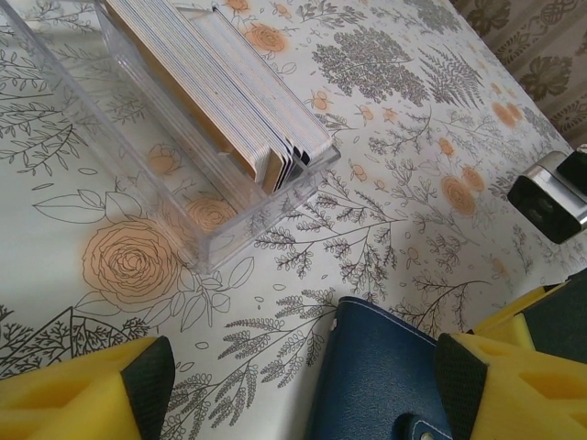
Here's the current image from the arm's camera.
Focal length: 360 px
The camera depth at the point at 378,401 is 6.2 inches.
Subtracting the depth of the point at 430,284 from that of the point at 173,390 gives -3.9 inches.
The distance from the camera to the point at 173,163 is 7.3 inches.
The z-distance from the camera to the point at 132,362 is 3.0 inches.
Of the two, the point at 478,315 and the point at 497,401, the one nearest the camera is the point at 497,401.
